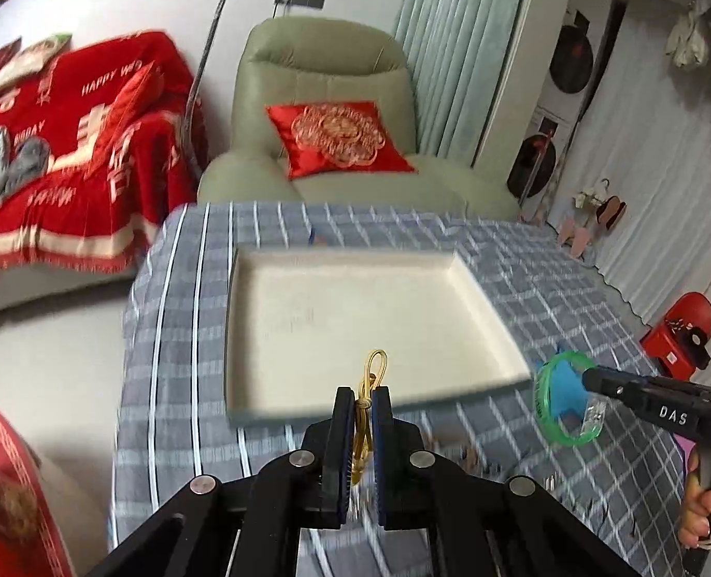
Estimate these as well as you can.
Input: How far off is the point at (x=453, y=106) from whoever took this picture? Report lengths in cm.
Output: 115.2
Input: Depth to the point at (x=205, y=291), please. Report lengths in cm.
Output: 33.4
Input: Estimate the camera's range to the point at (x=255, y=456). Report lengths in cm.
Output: 21.3
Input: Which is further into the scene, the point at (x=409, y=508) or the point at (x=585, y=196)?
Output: point at (x=585, y=196)
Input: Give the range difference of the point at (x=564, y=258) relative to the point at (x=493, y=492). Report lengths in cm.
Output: 52.7
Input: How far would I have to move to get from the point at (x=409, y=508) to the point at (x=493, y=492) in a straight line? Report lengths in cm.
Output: 2.2
